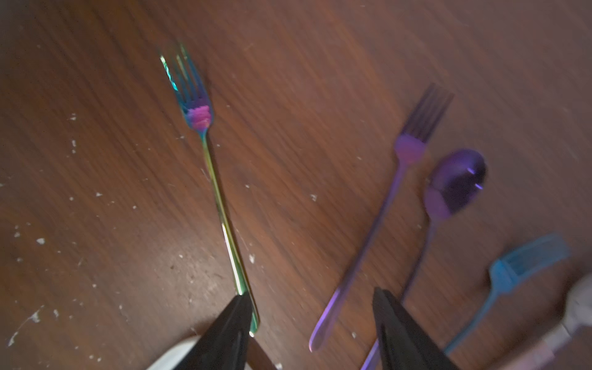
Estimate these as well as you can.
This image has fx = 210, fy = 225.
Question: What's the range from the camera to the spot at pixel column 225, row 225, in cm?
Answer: 16.9 cm

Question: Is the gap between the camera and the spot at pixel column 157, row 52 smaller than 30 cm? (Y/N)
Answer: Y

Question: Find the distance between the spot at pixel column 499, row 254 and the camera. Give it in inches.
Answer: 6.5 in

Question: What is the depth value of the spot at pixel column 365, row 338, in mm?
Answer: 164 mm

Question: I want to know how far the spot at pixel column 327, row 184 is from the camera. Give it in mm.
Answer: 171 mm

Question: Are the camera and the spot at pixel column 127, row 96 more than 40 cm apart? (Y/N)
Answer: N

